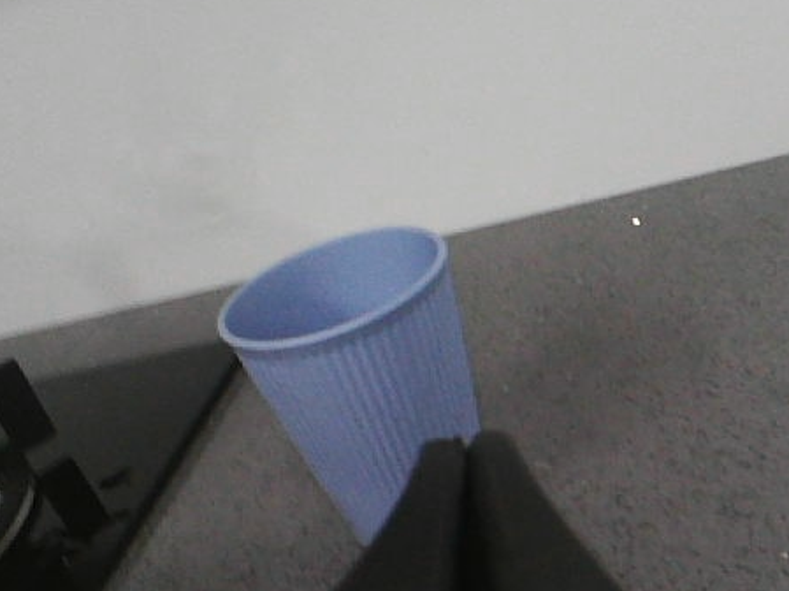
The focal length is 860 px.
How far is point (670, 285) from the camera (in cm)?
44.9
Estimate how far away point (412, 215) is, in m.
0.60
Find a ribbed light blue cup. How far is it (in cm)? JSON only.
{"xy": [345, 335], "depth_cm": 26.2}
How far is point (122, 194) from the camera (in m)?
0.61
